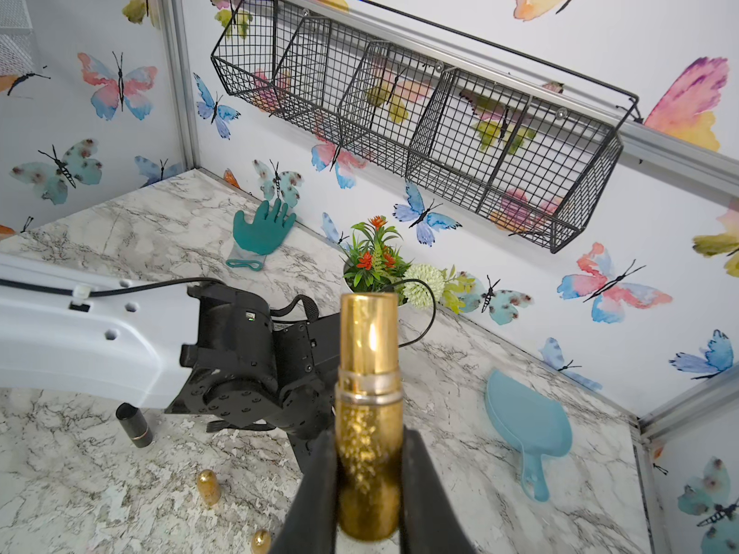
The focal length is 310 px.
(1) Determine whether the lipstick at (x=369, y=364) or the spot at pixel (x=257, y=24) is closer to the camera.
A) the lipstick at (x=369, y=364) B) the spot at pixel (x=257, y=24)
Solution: A
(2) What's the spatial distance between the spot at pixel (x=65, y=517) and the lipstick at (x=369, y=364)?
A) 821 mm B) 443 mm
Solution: B
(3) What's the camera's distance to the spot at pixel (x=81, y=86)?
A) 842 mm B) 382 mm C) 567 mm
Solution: C
